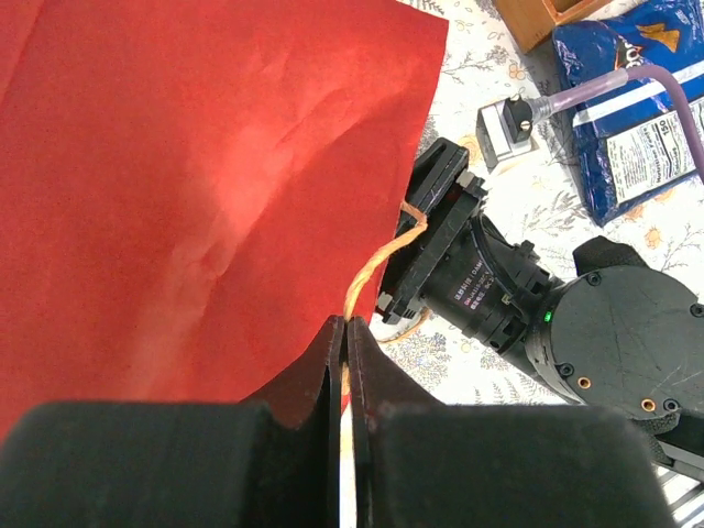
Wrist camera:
Measured from the camera, pixel (164, 276) is 23cm away.
The real-world distance between pixel (248, 311) and pixel (472, 262) is approximately 13cm.
The straight-line distance between pixel (164, 276) and pixel (111, 108) is 9cm.
Pixel (111, 108) appears at a camera distance of 23cm.
The distance between the lens and pixel (472, 262) is 24cm.
Pixel (248, 311) appears at a camera distance of 24cm.
Pixel (242, 383) sits 23cm from the camera.
